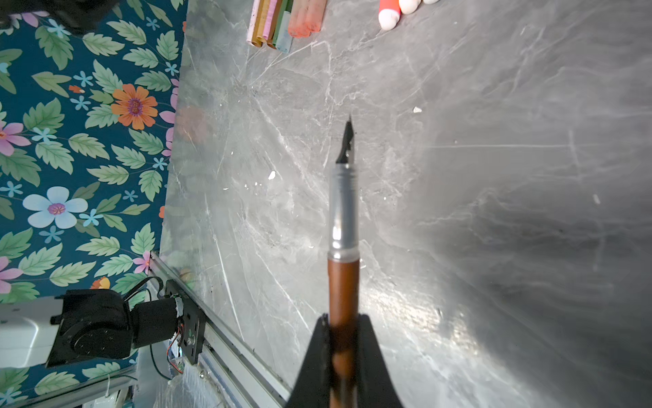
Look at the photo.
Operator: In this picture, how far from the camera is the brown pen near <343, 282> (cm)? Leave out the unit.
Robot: 7.6
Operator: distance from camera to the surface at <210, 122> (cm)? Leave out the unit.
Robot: 42.0
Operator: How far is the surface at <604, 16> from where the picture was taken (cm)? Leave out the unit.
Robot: 10.3
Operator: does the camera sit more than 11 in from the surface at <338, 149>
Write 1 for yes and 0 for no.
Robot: 0
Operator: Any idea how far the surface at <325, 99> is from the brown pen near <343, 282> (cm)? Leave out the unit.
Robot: 18.5
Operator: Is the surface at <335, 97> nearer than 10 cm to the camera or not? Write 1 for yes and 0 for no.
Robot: 0
